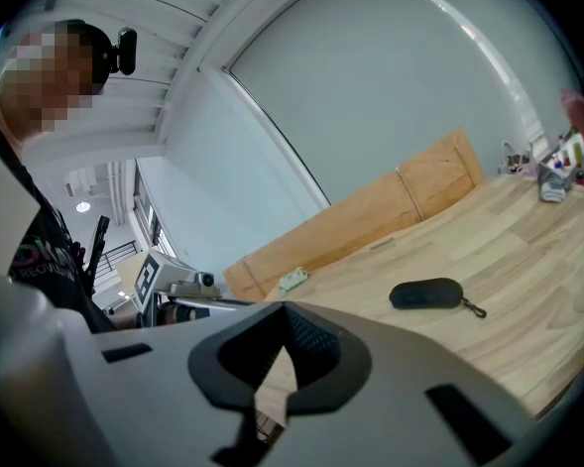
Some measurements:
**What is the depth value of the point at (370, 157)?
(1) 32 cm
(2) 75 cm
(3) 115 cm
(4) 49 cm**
(2) 75 cm

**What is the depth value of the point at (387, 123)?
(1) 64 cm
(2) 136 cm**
(1) 64 cm

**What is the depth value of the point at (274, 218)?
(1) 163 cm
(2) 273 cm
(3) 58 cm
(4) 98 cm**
(4) 98 cm

